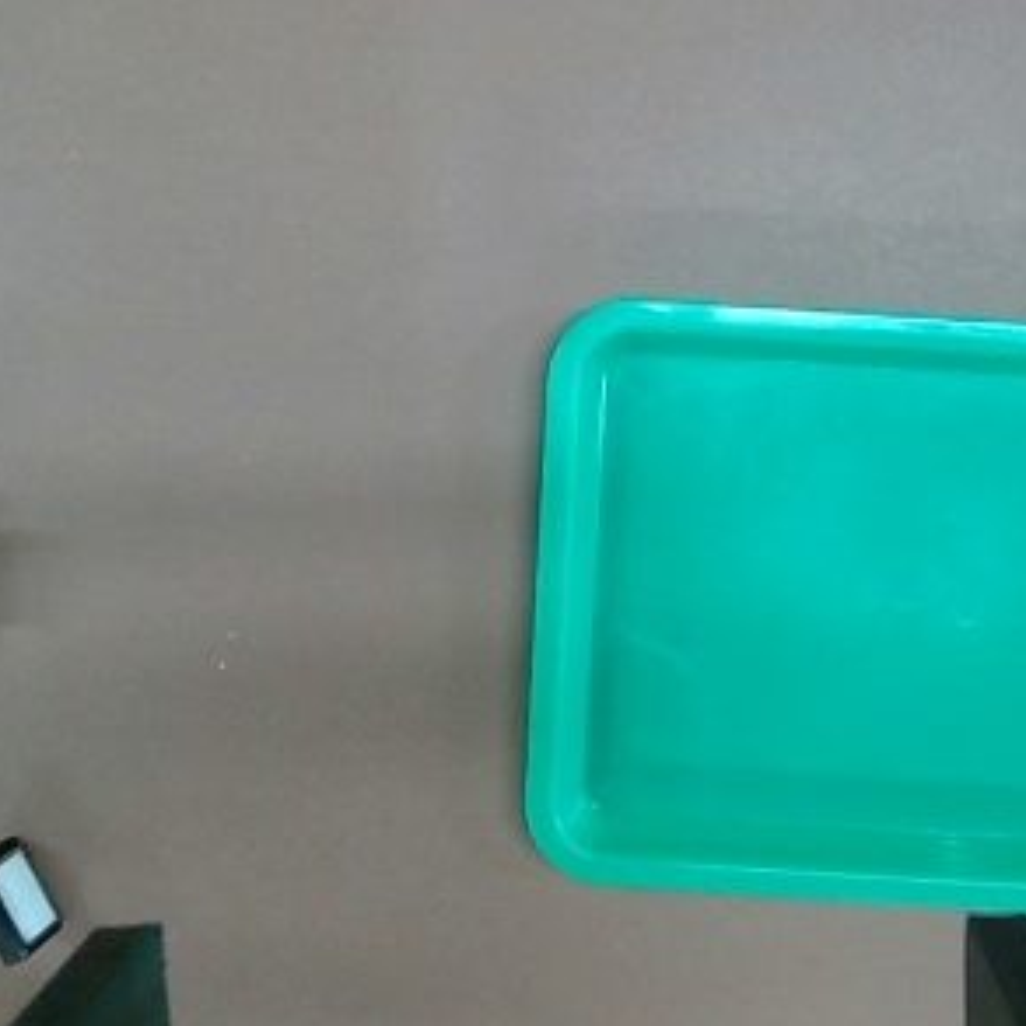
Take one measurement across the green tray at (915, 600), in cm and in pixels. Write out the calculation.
Actual size ≈ 26.1 cm
Edge pixels: (897, 901), (933, 320)
Size in pixels = √((933 − 897)² + (901 − 320)²) = 582 px
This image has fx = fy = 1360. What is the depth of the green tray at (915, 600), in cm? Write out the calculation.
Depth = focal length × actual size / size in pixels = 1360 × 26.1 / 582 = 61.0 cm
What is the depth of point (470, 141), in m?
0.60
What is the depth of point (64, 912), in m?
0.64
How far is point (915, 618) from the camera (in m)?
0.62
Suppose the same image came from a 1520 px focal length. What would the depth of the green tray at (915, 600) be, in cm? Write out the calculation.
Depth = focal length × actual size / size in pixels = 1520 × 26.1 / 582 = 68.2 cm
